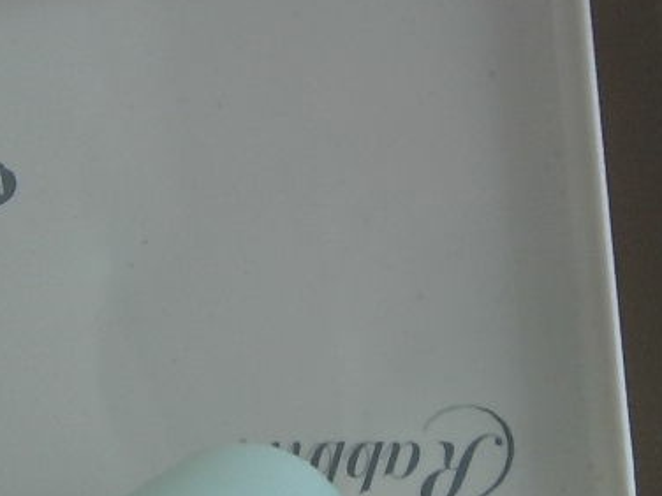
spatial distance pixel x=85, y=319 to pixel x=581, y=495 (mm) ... 161
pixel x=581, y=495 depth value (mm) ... 218
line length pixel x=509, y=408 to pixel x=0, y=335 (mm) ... 172
